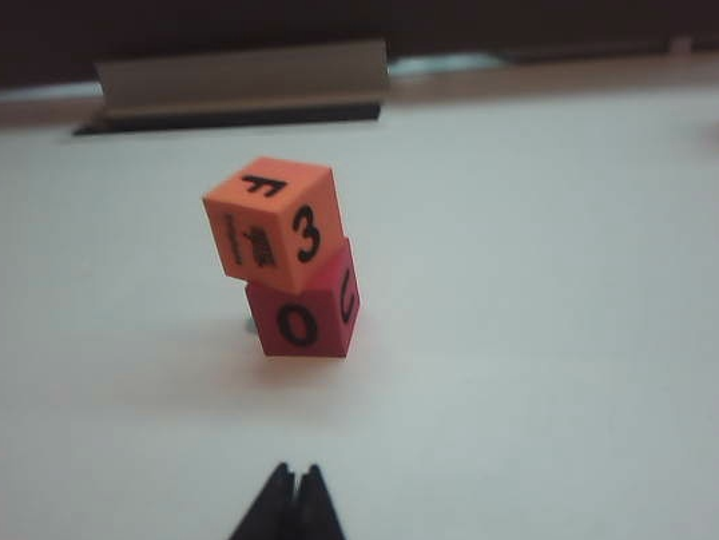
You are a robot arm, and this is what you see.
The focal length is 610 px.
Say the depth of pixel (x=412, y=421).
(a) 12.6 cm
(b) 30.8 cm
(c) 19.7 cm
b
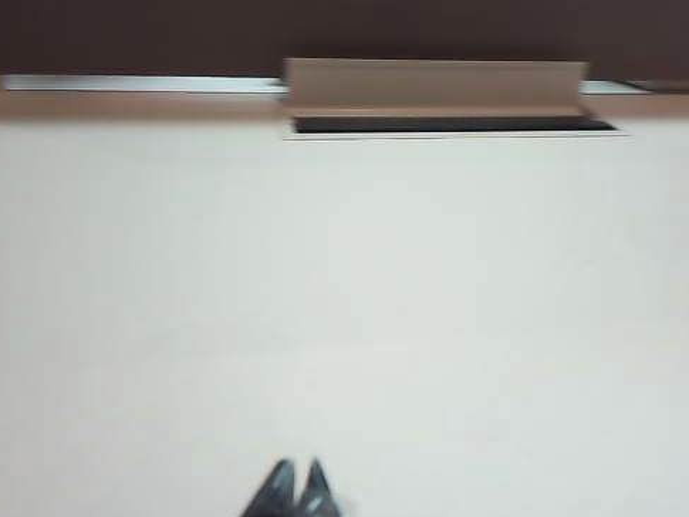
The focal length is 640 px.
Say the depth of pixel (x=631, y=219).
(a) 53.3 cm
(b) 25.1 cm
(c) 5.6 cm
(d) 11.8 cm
a
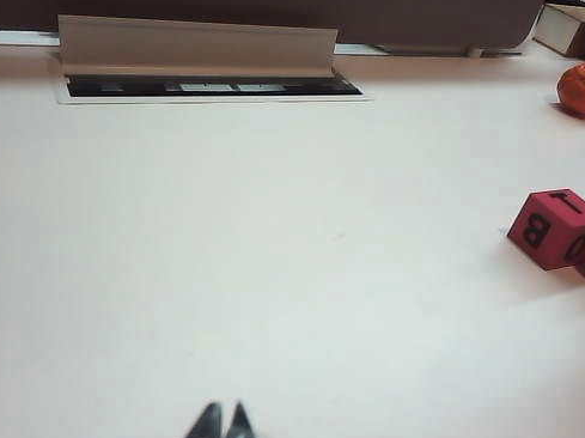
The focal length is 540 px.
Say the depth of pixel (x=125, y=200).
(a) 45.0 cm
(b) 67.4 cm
a
